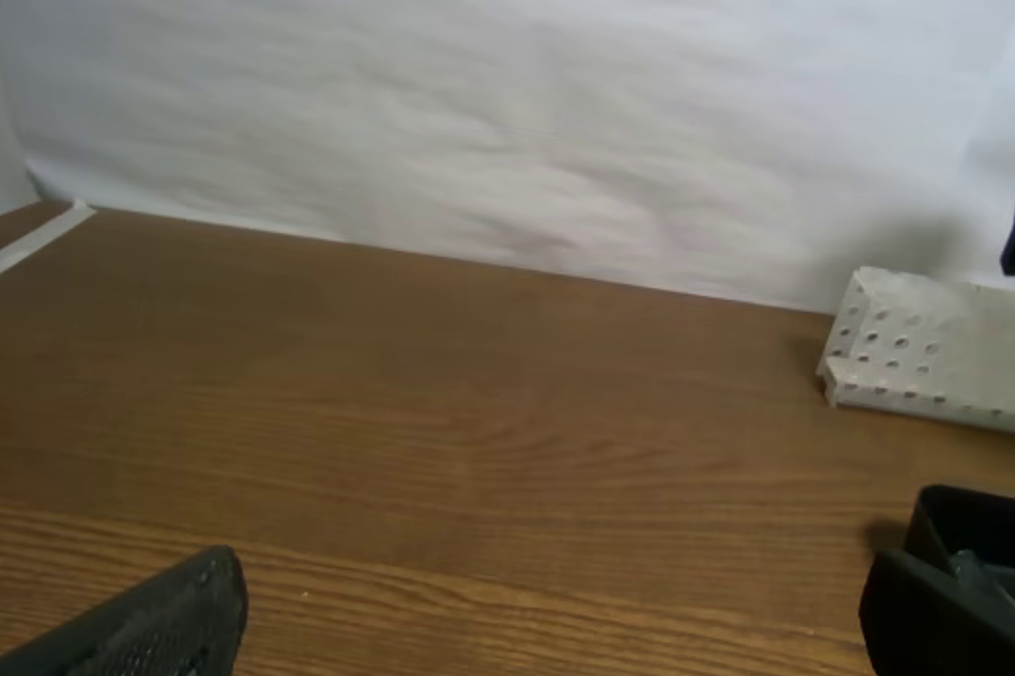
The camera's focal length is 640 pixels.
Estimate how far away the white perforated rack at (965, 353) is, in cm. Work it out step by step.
Actual size: about 10.0 cm
Edge pixels: (962, 422), (985, 288)
Apparent size = sqrt((985 - 962)^2 + (422 - 288)^2) = 136 px
Depth = focal length * actual size / apparent size = 640 * 10.0 / 136 = 47.1 cm
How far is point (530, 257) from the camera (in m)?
0.639
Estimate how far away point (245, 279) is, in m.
0.551
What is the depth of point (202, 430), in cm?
37.6
